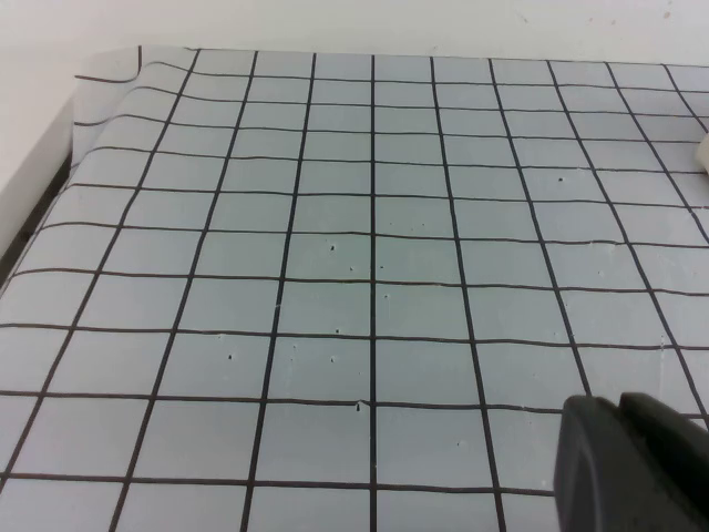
(1) The spot at (236,103): more than 0.2 m from the lens or not? Write 1 for yes and 0 for no.
Solution: 1
(2) The spot at (441,509): more than 0.4 m from the lens or not? Write 1 for yes and 0 for no.
Solution: 0
(3) The spot at (648,305): more than 0.2 m from the lens or not? Write 1 for yes and 0 for no.
Solution: 1
(4) The spot at (336,364): more than 0.2 m from the lens or not? Write 1 for yes and 0 for no.
Solution: 1
